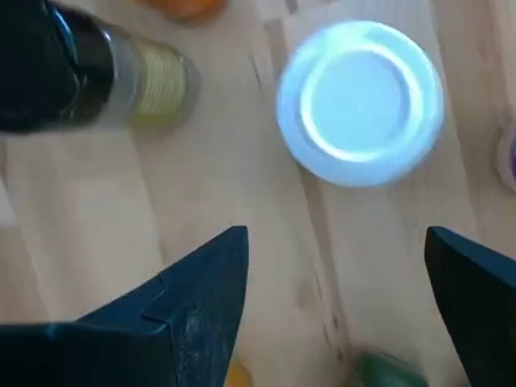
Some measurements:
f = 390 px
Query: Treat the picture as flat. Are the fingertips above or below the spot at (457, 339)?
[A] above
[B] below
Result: A
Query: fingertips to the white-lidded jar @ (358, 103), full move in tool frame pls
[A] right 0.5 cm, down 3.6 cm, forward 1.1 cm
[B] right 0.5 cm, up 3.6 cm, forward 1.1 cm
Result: B
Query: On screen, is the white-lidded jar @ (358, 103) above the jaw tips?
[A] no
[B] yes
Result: B
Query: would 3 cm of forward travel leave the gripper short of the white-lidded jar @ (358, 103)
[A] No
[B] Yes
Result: A
